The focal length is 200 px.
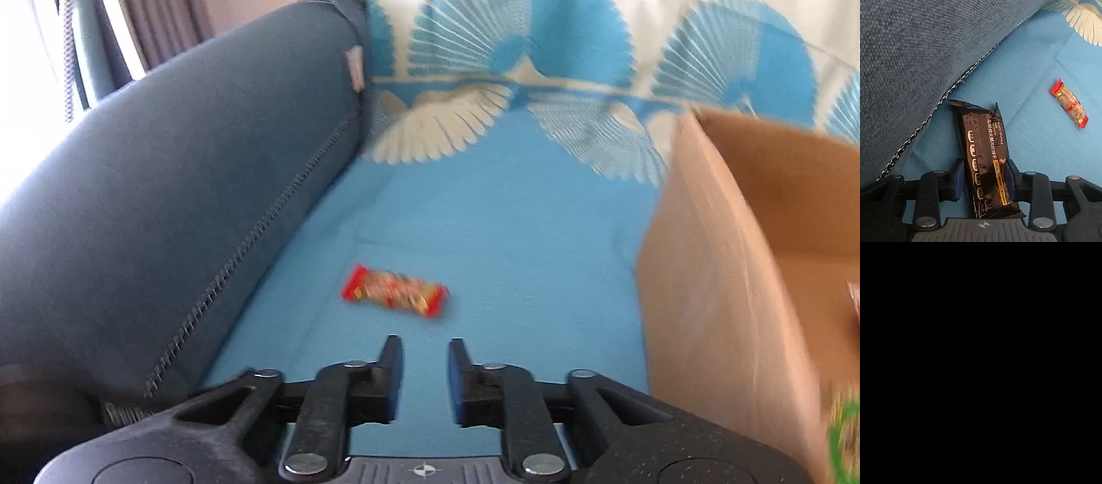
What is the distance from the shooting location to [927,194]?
8.1cm

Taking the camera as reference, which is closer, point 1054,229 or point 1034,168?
point 1054,229

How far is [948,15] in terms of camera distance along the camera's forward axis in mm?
56

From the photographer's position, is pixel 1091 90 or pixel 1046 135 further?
pixel 1091 90

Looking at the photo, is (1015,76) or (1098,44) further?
(1098,44)

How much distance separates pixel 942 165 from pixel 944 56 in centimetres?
12.1

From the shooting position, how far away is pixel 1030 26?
10.74 inches

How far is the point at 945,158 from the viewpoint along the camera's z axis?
17.4 cm

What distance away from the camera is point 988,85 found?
21.5cm

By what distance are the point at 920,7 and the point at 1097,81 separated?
1.110 feet

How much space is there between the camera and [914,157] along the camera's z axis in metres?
0.163

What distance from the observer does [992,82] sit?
218 millimetres

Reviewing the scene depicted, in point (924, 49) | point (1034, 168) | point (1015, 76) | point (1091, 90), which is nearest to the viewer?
point (924, 49)

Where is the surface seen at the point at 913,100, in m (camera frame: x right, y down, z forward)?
(-0.026, -0.008, 0.073)

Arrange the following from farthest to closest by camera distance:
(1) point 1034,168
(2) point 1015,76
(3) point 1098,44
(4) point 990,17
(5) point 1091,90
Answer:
(3) point 1098,44, (5) point 1091,90, (2) point 1015,76, (1) point 1034,168, (4) point 990,17

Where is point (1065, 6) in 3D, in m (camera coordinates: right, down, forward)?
(0.167, -0.228, 0.323)

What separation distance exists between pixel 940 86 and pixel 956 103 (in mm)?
88

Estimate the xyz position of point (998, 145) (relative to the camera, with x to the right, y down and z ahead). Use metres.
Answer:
(0.015, 0.021, 0.165)

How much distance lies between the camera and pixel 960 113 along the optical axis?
0.552 feet

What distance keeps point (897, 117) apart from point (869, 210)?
3.7 cm

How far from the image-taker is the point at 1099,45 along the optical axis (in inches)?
13.11

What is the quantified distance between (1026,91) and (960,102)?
93 millimetres

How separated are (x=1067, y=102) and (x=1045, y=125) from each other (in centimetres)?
4.8
